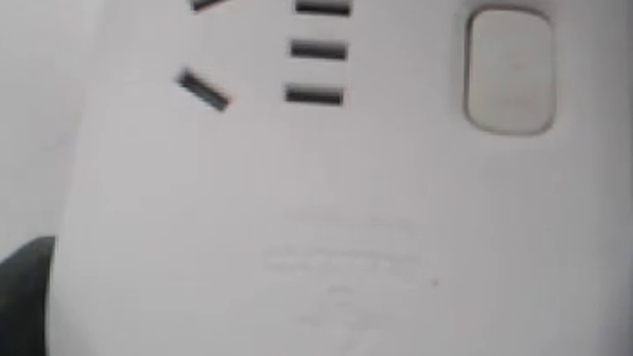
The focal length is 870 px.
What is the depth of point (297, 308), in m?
0.10
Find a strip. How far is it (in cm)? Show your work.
Pixel: (340, 244)
Edges: (88, 99), (628, 99)
Size in the image = 628 − 88 = 540 px
True size ≈ 6.6 cm
Distance = focal length × true size ÷ size in the image = 870 × 6.6 ÷ 540 = 10.6 cm
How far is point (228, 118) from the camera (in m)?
0.10
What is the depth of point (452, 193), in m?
0.10
